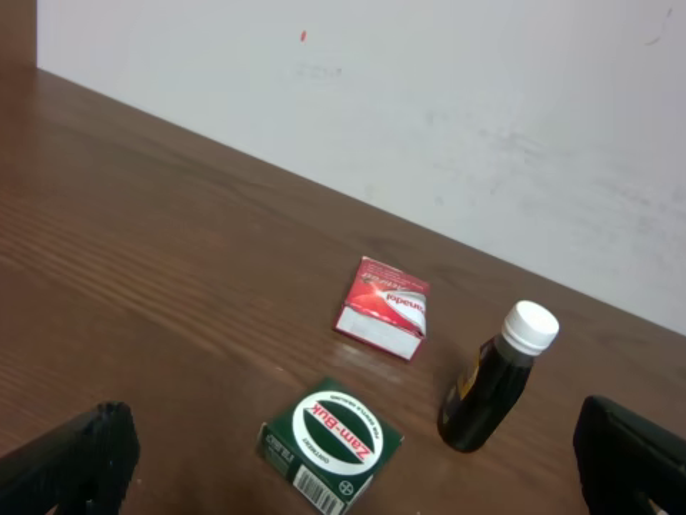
> depth from camera for the spot at pixel [673, 119]
(Unit: cm)
48.6
> depth from camera for the spot at pixel [648, 342]
(Unit: cm)
55.0
> depth from camera for the spot at pixel [663, 242]
(Unit: cm)
54.7
> depth from camera for the spot at pixel [32, 472]
(Unit: cm)
6.6
